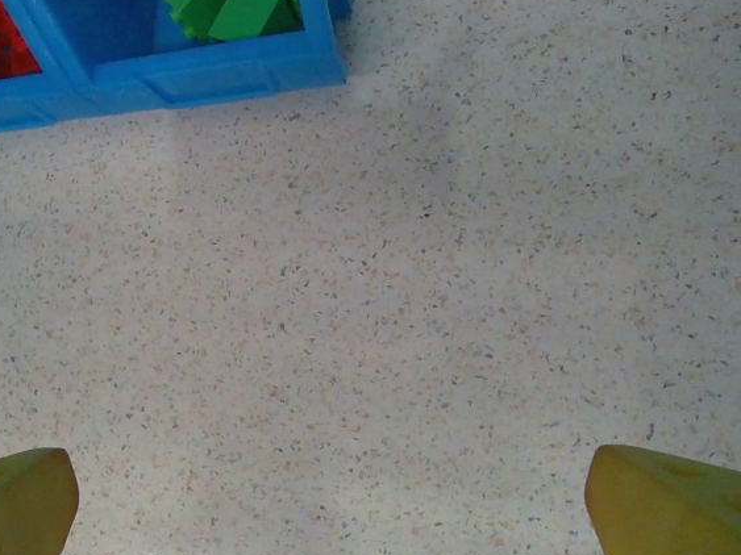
Relative to the gripper, is the blue tray at (104, 41) on the left?
(1) No
(2) Yes
2
tell me up or down in the wrist image to point at the blue tray at (104, 41)
(1) up
(2) down
1
How far should the end effector advance along its axis to be level with the blue tray at (104, 41)?
(1) 26.1 cm
(2) 120.2 cm
(3) 56.0 cm
1
